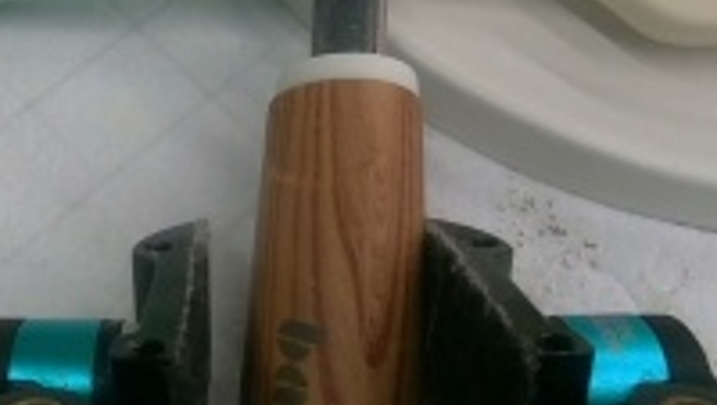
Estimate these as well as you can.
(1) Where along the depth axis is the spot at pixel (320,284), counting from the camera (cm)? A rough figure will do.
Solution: About 8 cm.
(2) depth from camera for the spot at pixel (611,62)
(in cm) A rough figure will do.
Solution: About 13 cm.
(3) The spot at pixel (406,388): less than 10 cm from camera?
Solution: Yes.
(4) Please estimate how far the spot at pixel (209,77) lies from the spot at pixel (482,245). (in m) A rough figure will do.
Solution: About 0.06 m.
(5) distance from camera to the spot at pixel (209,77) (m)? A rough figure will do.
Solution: About 0.13 m.
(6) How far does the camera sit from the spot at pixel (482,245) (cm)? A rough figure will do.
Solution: About 9 cm.
